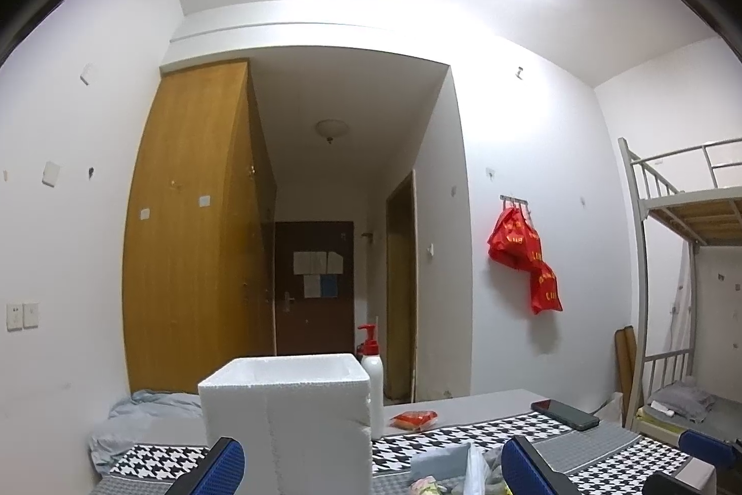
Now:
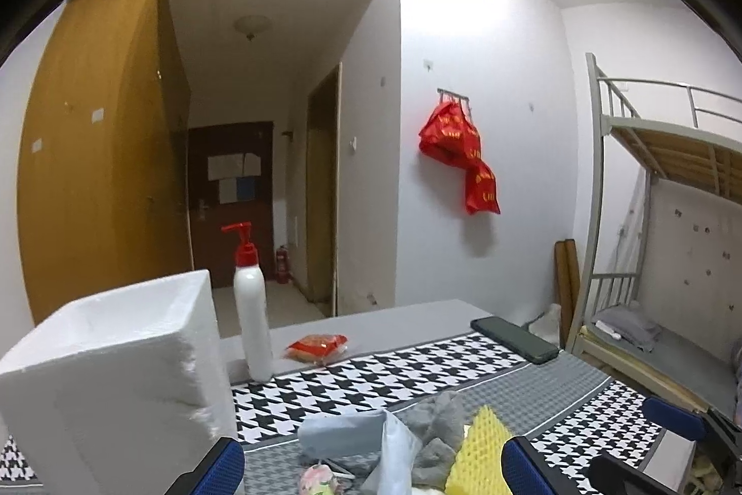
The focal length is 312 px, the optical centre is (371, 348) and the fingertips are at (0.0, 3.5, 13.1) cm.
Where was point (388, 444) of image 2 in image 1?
[471, 460]
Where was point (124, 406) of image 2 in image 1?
[322, 420]
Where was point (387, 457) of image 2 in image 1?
[470, 467]
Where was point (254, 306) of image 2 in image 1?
[377, 385]
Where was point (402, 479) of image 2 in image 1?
[479, 480]
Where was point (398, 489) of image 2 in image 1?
[477, 485]
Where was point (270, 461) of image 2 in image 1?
[386, 483]
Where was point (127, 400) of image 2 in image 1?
[326, 416]
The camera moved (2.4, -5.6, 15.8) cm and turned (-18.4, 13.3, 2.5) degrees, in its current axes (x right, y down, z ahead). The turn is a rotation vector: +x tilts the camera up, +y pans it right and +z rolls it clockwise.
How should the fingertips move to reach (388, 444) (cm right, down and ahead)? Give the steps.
In image 1: (471, 460)
Lens distortion: too large to triangulate
Depth ≈ 21.0 cm
Right of the camera ≈ 1.2 cm
Down from the camera ≈ 6.7 cm
From the fingertips = (right, down, depth) − fingertips = (1.2, 6.7, 21.0) − (0.0, 3.5, 13.1) = (1.2, 3.2, 7.9) cm
Between the fingers? no
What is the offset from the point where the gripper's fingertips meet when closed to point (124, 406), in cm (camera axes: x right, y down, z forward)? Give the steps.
In image 1: (322, 420)
Lens distortion: too large to triangulate
Depth ≈ 13.5 cm
Right of the camera ≈ -14.2 cm
Down from the camera ≈ 3.3 cm
From the fingertips = (right, down, depth) − fingertips = (-14.2, 3.3, 13.5) − (0.0, 3.5, 13.1) = (-14.2, -0.2, 0.4) cm
Between the fingers? no
